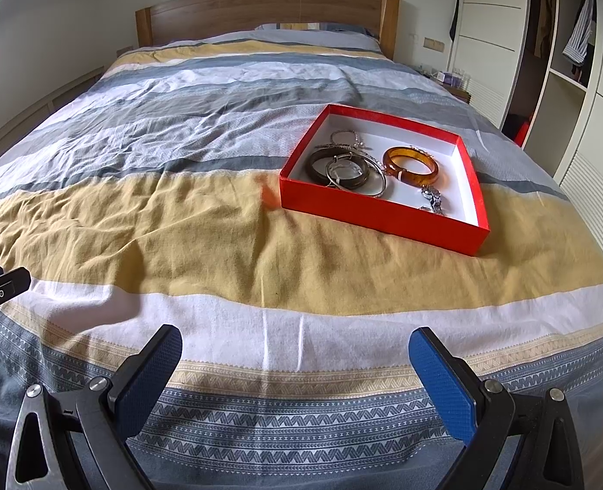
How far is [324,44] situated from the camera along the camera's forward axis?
1.199m

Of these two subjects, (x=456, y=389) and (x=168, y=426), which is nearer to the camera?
(x=456, y=389)

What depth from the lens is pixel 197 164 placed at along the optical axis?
0.305 meters

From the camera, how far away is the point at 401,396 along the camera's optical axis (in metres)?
0.138

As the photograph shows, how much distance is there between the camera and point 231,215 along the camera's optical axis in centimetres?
23.7

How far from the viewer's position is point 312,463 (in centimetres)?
11.1

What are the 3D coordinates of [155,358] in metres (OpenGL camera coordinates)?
(-0.051, -0.039, -0.077)

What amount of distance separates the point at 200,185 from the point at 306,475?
28.4 cm

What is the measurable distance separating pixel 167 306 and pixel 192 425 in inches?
3.55

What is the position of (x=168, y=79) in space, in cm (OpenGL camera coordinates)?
(-46.1, 58.1, -71.9)

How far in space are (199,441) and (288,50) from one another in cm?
147.3

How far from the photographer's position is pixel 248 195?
10.29 inches

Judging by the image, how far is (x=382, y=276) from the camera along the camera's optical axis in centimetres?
20.9

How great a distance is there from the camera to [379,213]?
227 millimetres

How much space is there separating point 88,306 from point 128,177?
19.7cm

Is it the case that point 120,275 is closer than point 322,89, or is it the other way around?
point 120,275

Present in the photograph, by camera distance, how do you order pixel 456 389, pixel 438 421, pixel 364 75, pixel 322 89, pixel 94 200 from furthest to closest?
pixel 364 75 > pixel 322 89 > pixel 94 200 > pixel 438 421 > pixel 456 389

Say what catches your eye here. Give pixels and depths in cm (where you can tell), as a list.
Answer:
- amber bangle [411,166]
- wooden headboard [264,11]
- red tray [377,211]: 22.6 cm
- bed [160,224]: 24.0 cm
- dark bangle [325,163]
